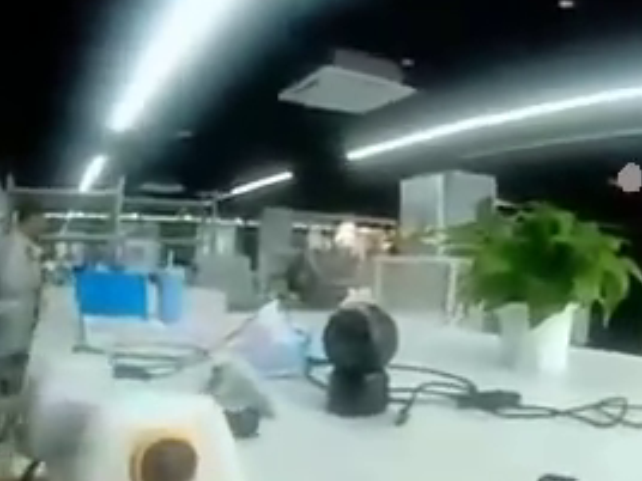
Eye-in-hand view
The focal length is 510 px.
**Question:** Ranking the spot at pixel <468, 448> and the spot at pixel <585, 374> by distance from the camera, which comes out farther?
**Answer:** The spot at pixel <585, 374> is further.

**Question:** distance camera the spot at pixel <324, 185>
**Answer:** Roughly 573.5 centimeters.

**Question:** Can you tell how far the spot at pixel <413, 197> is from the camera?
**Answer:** Close to 577.3 centimeters.

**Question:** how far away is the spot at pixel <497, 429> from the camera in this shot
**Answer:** Close to 54.6 centimeters.

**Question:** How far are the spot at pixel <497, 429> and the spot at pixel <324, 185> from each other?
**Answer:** Around 526.1 centimeters, point to point.

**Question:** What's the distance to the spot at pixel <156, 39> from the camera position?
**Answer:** Estimated at 352.6 centimeters.

